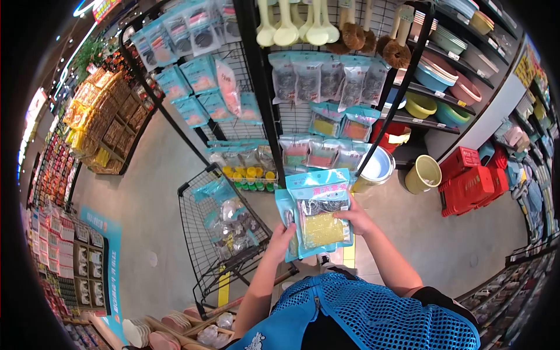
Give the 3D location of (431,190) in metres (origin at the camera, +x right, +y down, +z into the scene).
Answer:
(1.499, 0.141, 1.508)

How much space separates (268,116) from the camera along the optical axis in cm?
67.3

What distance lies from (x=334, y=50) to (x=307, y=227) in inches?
19.96

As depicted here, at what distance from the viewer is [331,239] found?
429mm

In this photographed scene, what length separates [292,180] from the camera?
0.427 meters

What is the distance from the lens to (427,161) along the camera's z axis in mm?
1365

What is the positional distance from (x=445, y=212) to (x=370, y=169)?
111.1 cm

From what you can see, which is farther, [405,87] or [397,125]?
[397,125]

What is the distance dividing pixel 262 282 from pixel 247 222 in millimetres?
692

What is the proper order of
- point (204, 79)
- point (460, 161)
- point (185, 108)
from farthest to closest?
point (460, 161)
point (185, 108)
point (204, 79)

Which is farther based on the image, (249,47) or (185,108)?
(185,108)

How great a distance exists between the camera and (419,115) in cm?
104.5

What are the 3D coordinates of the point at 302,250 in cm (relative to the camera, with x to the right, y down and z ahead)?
(2.4, 18.9, 44.0)

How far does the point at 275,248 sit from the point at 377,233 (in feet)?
0.857

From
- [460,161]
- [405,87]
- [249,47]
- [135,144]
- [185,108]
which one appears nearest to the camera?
[249,47]

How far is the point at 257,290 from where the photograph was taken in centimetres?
37.6

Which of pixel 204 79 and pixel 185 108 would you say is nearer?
pixel 204 79

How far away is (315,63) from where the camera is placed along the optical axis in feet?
1.620

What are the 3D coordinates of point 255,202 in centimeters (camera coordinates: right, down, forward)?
(-35.5, 22.4, 161.5)

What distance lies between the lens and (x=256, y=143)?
1023 millimetres

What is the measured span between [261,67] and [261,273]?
23.26 inches

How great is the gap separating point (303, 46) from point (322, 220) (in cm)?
57.0

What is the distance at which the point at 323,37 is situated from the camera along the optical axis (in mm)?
352
